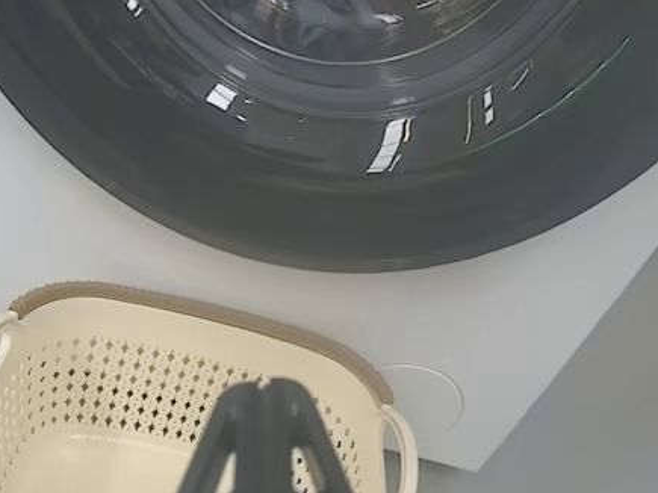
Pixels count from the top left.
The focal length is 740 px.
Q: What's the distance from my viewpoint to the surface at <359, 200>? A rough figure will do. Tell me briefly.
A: 450 mm from the camera.
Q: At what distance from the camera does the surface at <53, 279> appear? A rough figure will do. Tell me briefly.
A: About 540 mm from the camera.
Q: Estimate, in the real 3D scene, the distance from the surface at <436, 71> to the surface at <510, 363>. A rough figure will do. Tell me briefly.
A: Around 248 mm.
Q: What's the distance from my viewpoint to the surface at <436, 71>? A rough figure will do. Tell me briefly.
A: 456 mm from the camera.
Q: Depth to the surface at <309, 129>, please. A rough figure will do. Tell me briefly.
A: 455 mm from the camera.
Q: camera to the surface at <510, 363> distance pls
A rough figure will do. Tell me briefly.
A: Looks like 582 mm.
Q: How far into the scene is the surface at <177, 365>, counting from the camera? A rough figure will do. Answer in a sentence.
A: That's 563 mm.
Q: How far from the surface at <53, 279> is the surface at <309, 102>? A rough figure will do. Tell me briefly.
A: About 239 mm apart.
